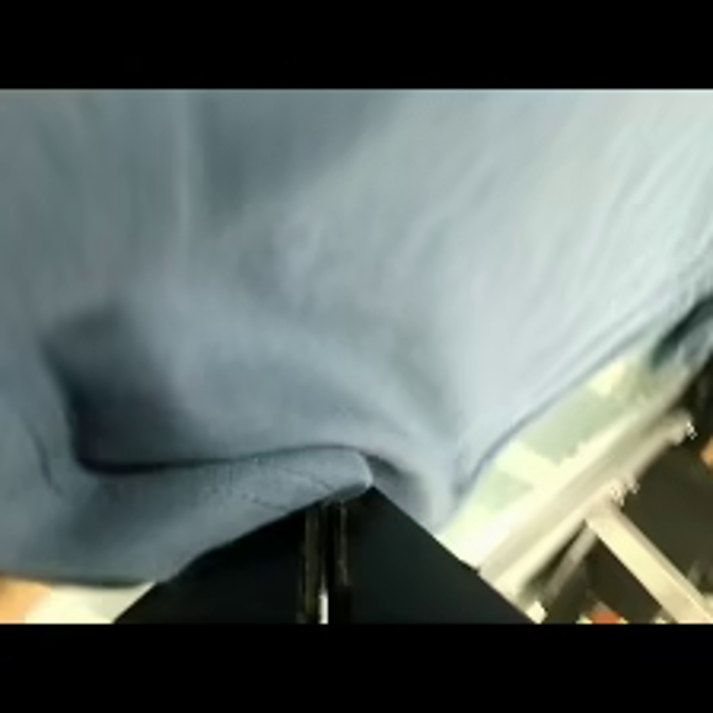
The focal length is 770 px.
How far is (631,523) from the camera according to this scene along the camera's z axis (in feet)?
2.230

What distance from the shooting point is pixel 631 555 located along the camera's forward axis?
65.3cm

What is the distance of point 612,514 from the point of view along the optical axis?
0.671m
